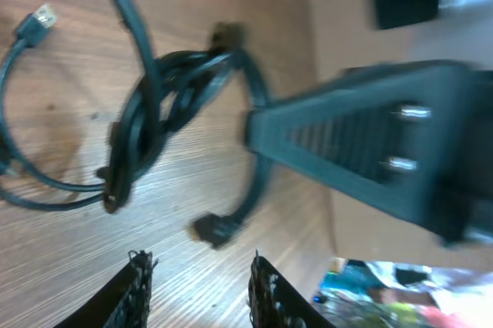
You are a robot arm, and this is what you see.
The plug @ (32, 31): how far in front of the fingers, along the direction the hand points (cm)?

16.6

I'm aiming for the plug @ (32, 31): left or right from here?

left

